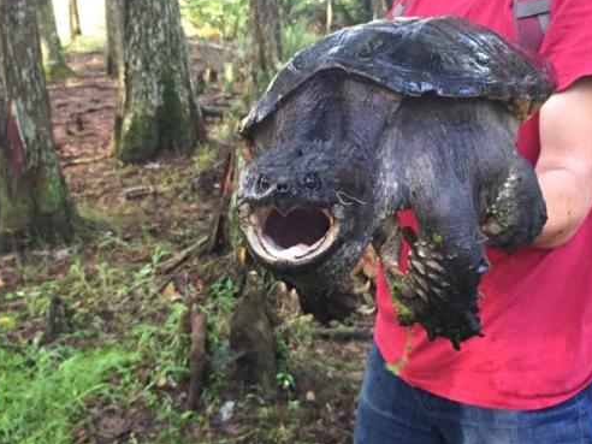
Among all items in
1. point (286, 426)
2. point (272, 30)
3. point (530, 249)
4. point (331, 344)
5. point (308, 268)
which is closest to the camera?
point (308, 268)

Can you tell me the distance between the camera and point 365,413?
1895mm

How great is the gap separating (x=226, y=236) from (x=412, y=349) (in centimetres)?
335

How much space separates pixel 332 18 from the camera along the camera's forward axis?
16.2 meters

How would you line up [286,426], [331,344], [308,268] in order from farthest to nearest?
[331,344], [286,426], [308,268]

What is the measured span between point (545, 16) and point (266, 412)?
264 cm

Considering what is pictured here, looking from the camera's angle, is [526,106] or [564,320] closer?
[526,106]

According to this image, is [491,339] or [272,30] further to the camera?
[272,30]

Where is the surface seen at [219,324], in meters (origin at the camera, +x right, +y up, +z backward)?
(-0.44, -0.59, -4.15)

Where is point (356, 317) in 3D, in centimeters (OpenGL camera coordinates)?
(35, -55, -422)

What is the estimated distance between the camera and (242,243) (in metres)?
1.06

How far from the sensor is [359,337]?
435 centimetres

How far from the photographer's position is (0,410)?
358 cm

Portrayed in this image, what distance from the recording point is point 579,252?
1.52 meters

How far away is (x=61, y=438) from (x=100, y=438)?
0.60 ft

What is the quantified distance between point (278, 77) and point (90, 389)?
292 cm

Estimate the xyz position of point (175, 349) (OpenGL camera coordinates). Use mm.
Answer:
(-660, -697, -3936)

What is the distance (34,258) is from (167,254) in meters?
1.02

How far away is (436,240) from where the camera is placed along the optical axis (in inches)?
39.1

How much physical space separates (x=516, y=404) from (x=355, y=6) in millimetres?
16277

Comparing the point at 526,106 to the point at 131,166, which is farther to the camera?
the point at 131,166

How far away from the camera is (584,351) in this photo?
60.5 inches

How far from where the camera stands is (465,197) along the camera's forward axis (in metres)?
1.02
